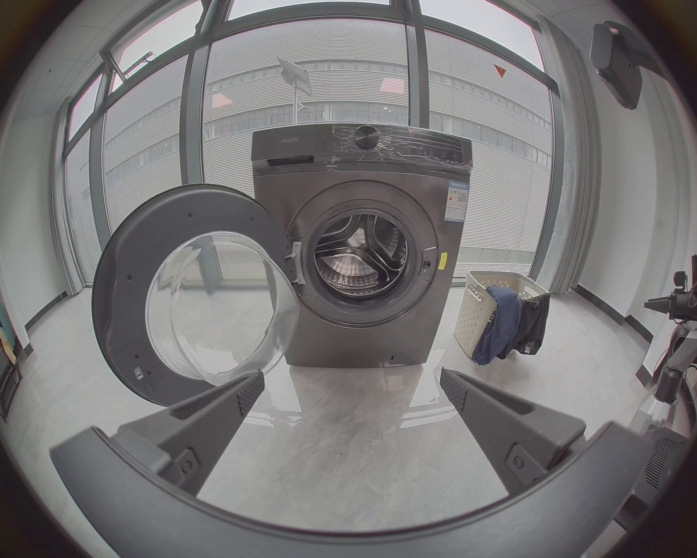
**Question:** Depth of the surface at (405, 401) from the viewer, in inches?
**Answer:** around 23.4 in

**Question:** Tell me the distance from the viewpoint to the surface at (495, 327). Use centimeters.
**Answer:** around 57.9 cm

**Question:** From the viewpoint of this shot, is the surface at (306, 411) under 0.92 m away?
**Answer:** yep

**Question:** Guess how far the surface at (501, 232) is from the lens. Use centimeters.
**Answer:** around 130.4 cm

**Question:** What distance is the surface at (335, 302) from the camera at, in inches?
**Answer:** around 23.6 in

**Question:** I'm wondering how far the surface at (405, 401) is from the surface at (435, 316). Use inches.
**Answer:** around 13.0 in

